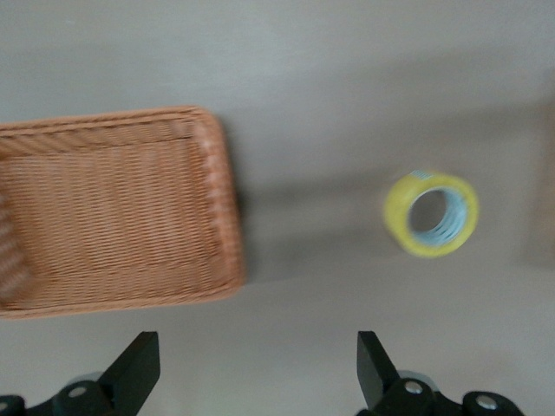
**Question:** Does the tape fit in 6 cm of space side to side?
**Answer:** No.

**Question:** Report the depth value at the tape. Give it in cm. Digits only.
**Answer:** 44.9

